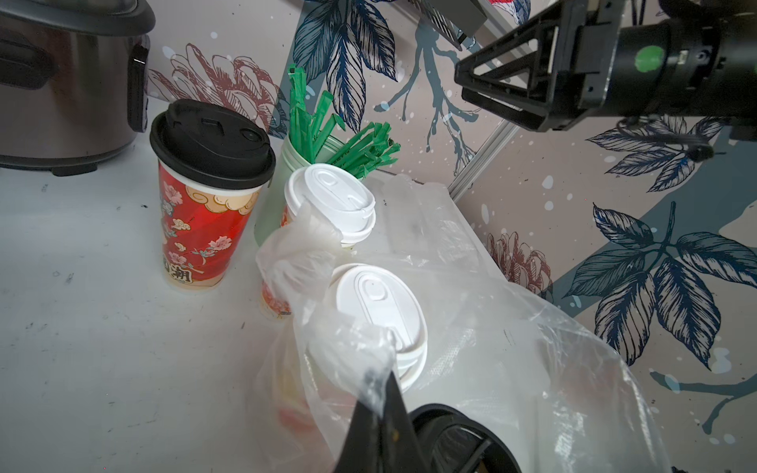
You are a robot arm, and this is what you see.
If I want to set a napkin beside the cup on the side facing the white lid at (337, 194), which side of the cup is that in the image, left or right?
right
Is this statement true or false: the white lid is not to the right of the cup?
false
